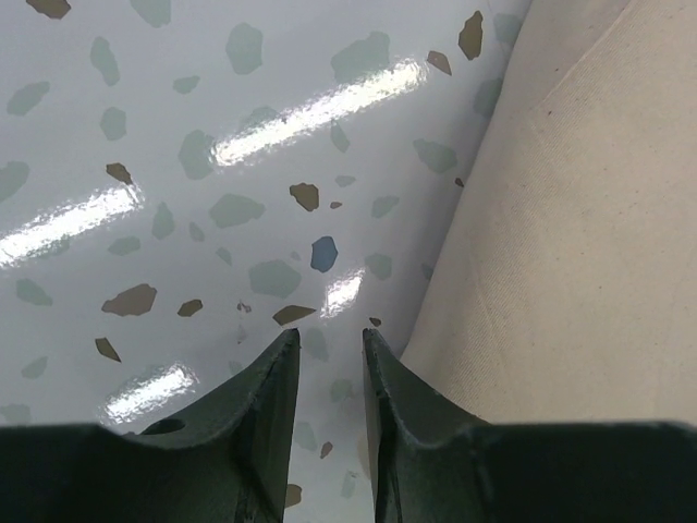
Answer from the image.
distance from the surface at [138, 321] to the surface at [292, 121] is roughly 0.103 m
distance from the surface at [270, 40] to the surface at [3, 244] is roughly 0.127 m
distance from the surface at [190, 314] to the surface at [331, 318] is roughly 0.060 m
